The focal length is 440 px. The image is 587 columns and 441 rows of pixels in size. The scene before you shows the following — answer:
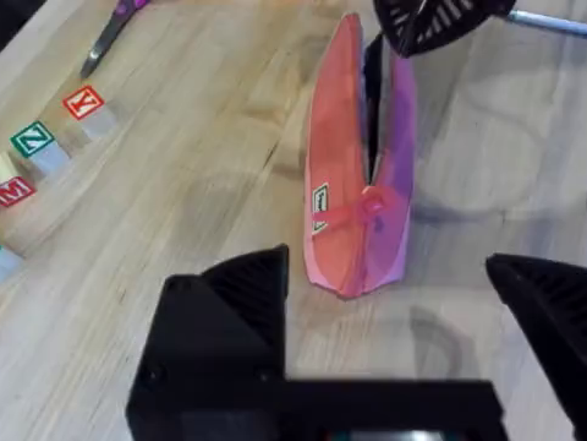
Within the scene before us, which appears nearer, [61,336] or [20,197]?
[61,336]

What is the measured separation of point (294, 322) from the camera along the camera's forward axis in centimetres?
34.8

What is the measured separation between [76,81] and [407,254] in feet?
1.203

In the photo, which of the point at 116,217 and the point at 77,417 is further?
the point at 116,217

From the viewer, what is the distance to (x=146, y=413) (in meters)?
0.097

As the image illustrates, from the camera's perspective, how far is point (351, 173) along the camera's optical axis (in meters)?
0.296

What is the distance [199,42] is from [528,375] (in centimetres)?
43.0

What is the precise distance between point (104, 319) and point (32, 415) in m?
0.082

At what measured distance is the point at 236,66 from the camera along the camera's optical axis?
0.455m

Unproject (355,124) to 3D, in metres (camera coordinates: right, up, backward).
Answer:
(0.043, 0.066, -0.309)

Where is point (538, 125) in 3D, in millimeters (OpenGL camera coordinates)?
(230, 89, -422)

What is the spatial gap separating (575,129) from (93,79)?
47.1cm

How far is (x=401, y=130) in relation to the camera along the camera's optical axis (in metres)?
0.328

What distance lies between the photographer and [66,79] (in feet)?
1.484

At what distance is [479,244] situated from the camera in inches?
14.70

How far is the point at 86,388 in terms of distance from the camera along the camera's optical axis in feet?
1.082

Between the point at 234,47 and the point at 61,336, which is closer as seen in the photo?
the point at 61,336

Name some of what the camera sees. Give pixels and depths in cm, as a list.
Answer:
- bag (360, 184): 29.0 cm
